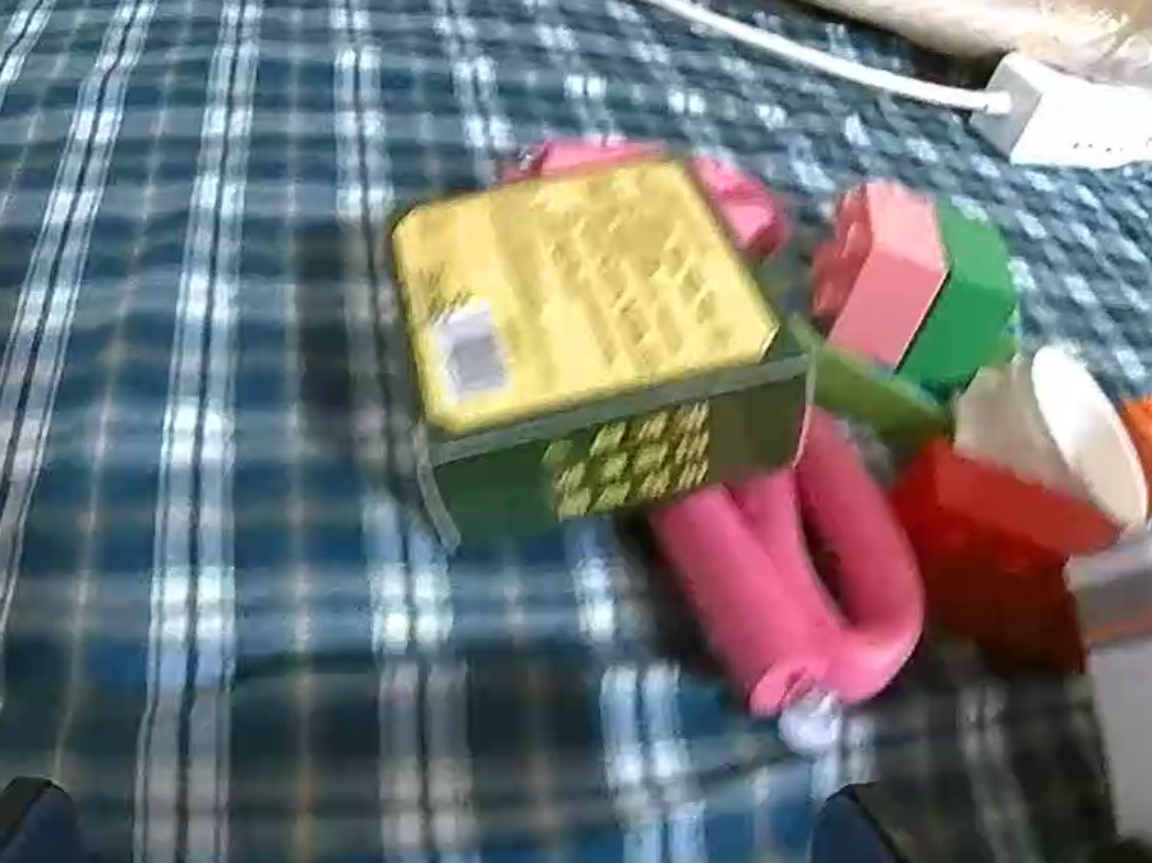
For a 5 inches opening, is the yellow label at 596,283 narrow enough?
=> yes
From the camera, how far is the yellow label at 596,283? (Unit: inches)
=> 6.3
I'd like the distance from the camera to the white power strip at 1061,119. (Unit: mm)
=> 330
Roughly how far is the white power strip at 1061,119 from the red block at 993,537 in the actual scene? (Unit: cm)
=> 30.6
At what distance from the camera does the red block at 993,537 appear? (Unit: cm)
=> 16.0
